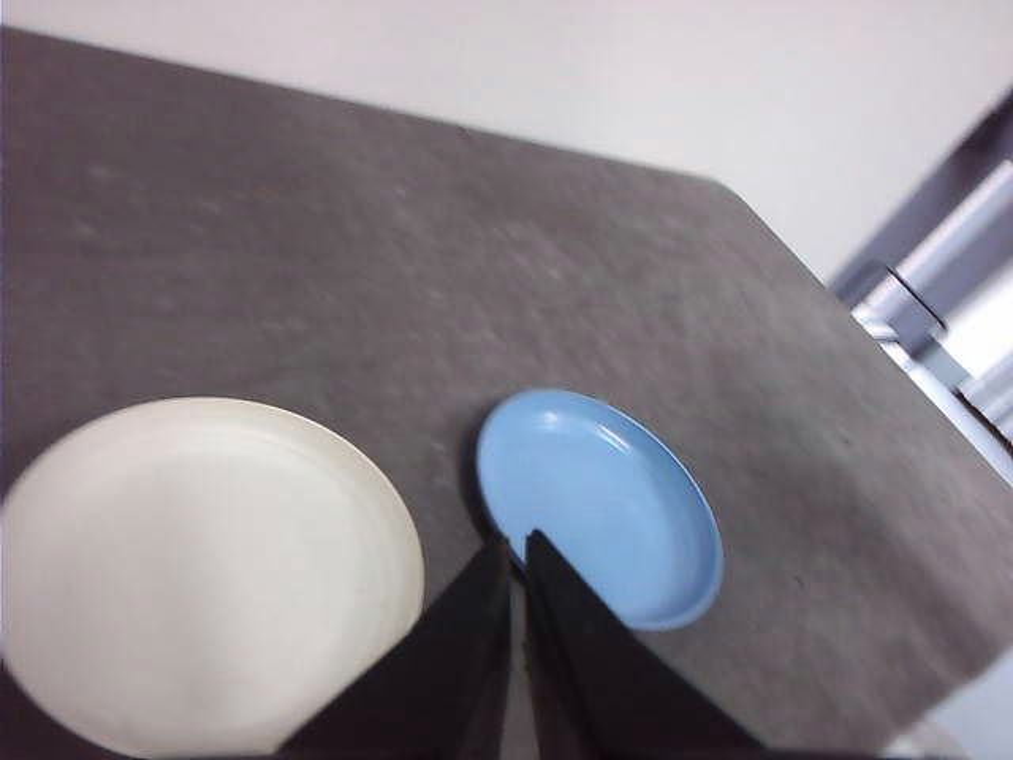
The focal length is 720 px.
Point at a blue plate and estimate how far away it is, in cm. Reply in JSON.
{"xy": [575, 471], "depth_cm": 55.2}
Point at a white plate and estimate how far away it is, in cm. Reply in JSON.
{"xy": [212, 561], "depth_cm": 38.2}
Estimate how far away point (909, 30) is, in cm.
113.7
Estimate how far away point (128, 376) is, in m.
0.436
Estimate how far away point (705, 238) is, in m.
1.025
